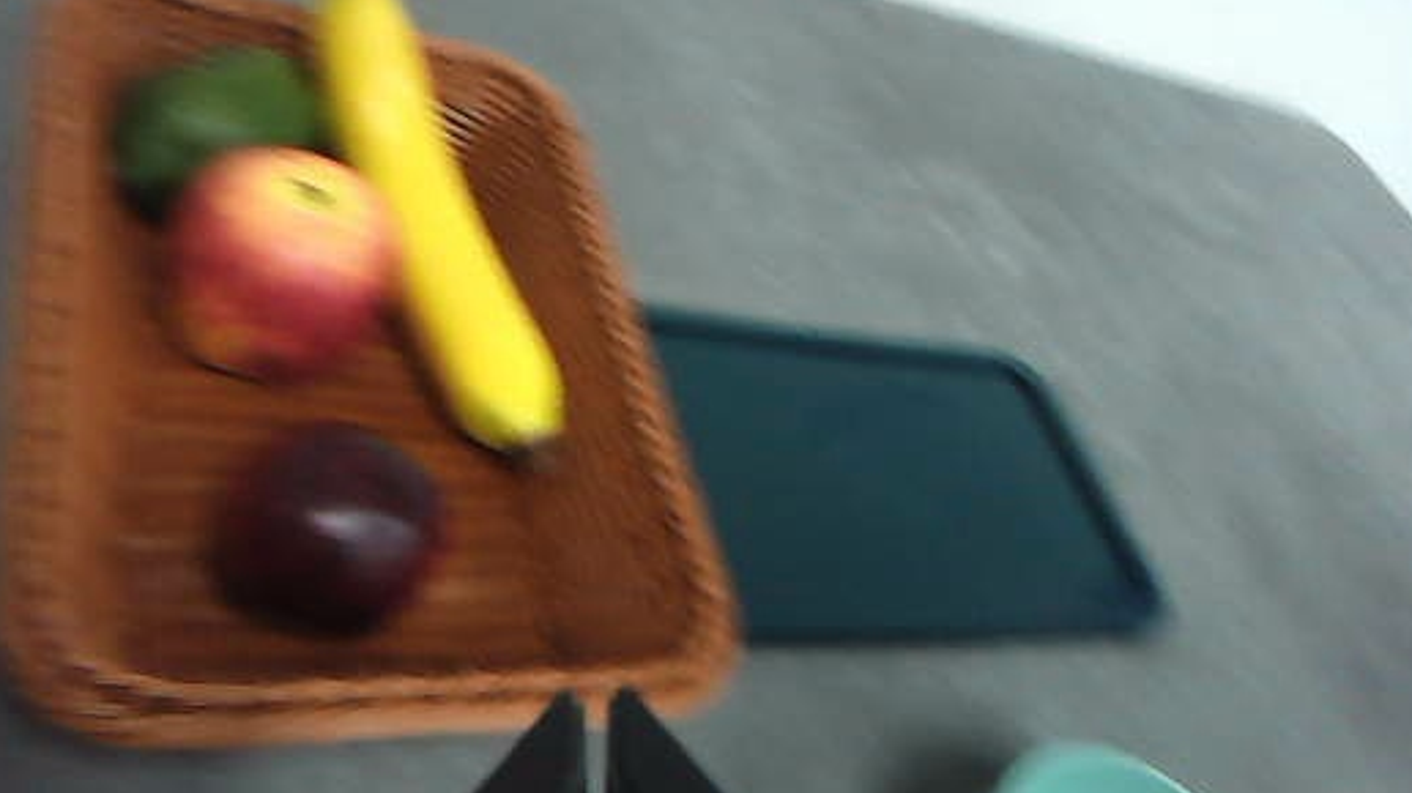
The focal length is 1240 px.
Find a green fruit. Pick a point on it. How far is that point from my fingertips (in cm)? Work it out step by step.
Where the fingertips would meet: at (608, 729), depth ≈ 12.3 cm
Green fruit: at (209, 113), depth ≈ 40.7 cm
Forward = object depth − fingertip depth = 40.7 − 12.3 = 28.4 cm
Right of the fingertips ≈ -12.8 cm
Down from the fingertips ≈ -13.4 cm
Straight-line distance = √(forward² + right² + down²) = √(28.4² + (-12.8)² + (-13.4)²) = 33.9 cm
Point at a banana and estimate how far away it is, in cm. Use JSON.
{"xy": [428, 225], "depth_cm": 42.8}
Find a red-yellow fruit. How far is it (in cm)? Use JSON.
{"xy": [272, 263], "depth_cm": 36.6}
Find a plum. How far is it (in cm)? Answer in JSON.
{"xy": [335, 531], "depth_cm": 32.2}
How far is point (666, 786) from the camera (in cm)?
10.0
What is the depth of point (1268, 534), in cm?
64.3
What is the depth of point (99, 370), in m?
0.368
